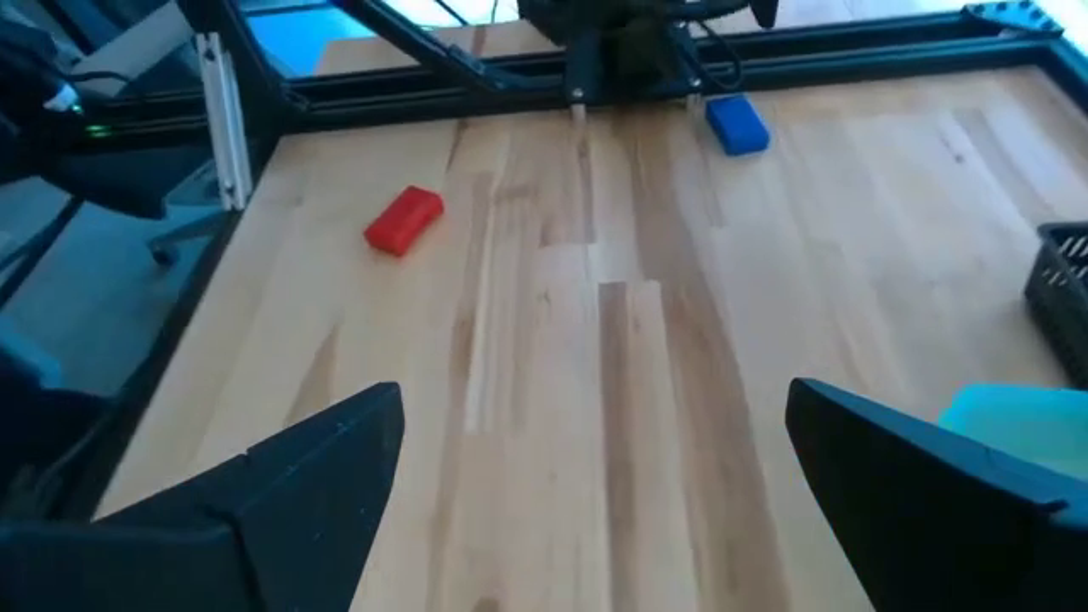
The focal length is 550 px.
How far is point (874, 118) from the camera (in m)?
0.48
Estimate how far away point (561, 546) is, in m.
0.30
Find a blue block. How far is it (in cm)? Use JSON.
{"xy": [736, 124], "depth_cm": 46.8}
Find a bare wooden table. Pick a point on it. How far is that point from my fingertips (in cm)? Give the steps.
Where the fingertips would meet: pixel (609, 400), depth ≈ 10.9 cm
Bare wooden table: pixel (561, 424), depth ≈ 33.9 cm
Forward = object depth − fingertip depth = 33.9 − 10.9 = 23.0 cm
Right of the fingertips ≈ -0.7 cm
Down from the fingertips ≈ 5.4 cm
Straight-line distance = √(forward² + right² + down²) = √(23.0² + (-0.7)² + 5.4²) = 23.6 cm
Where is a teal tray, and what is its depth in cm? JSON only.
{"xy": [1020, 413], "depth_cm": 25.9}
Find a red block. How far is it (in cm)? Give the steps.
Position in the image: (405, 221)
Edges: (376, 250), (434, 192)
Size in the image = √((434 − 376)² + (250 − 192)²) = 82 px
Actual size ≈ 6.7 cm
Distance = focal length × actual size ÷ size in the image = 550 × 6.7 ÷ 82 = 44.9 cm
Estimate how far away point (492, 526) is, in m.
0.31
